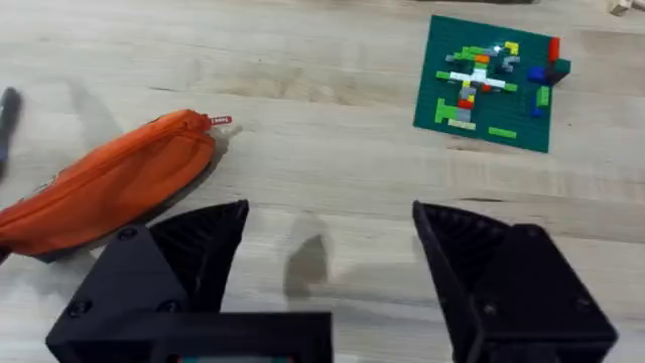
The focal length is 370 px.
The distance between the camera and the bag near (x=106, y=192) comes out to 0.356 m.
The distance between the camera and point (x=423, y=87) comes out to 0.459 m.
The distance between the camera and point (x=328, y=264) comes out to 0.405 m.
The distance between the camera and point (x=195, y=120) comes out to 0.378 m.
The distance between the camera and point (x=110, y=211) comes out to 0.369 m.
